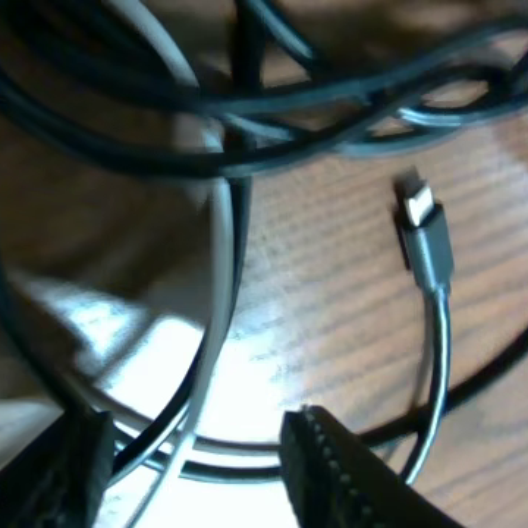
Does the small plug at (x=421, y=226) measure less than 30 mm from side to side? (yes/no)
Yes
